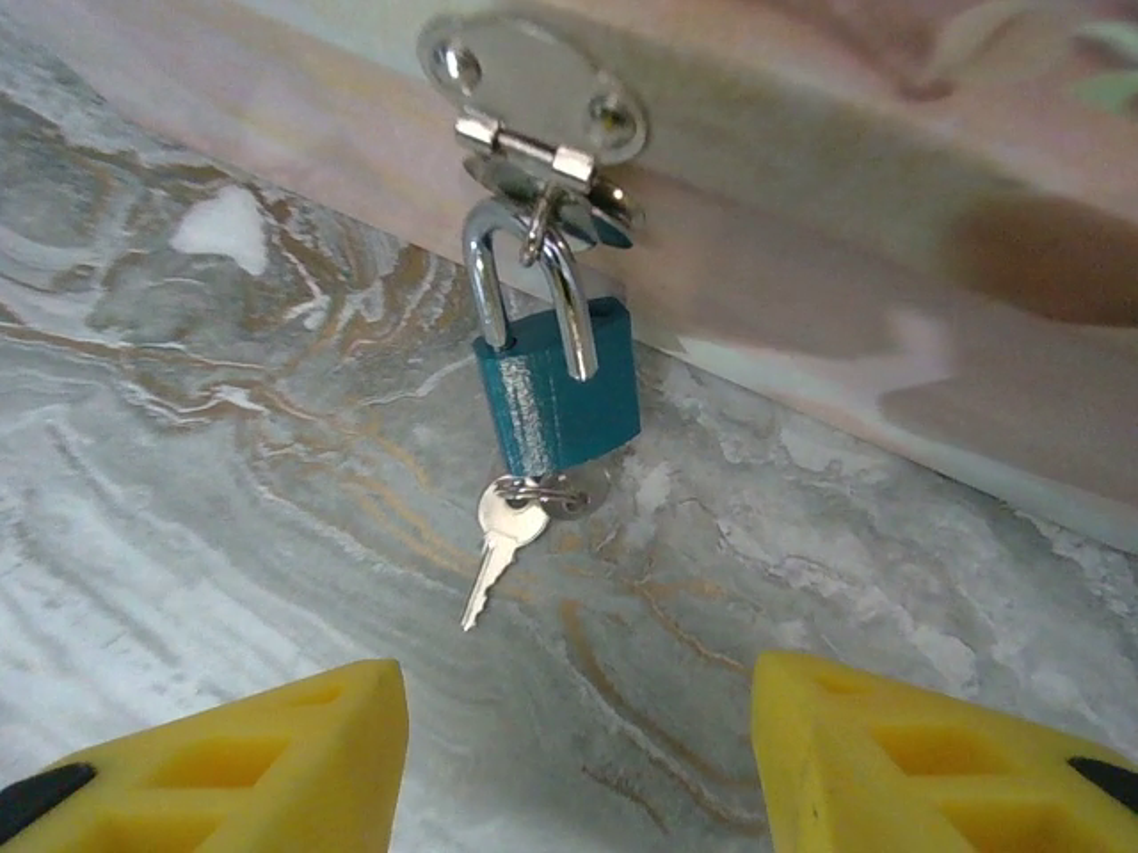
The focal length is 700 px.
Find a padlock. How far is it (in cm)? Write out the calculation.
Pixel: (578, 398)
Edge pixels: (475, 342), (630, 326)
Size in pixels = sqrt((630 - 475)^2 + (342 - 326)^2) = 156 px
Physical size: about 2.5 cm
Depth = focal length * physical size / size in pixels = 700 * 2.5 / 156 = 11.2 cm
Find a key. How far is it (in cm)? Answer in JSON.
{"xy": [511, 528], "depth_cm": 13.2}
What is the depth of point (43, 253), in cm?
14.7
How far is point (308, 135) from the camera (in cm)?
11.0
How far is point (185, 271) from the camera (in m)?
0.145
